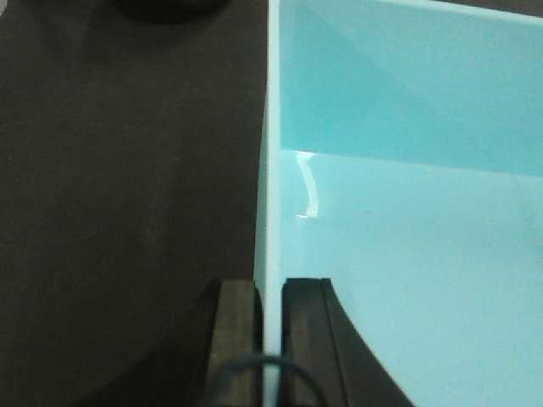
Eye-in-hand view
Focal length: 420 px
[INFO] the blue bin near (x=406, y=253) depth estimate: 235 mm
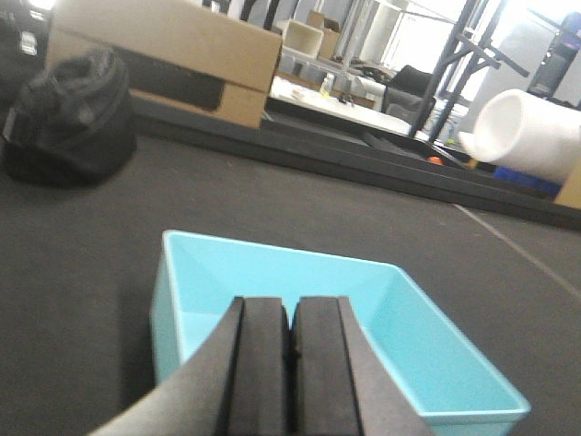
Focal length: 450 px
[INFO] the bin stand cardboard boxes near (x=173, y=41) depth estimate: 992 mm
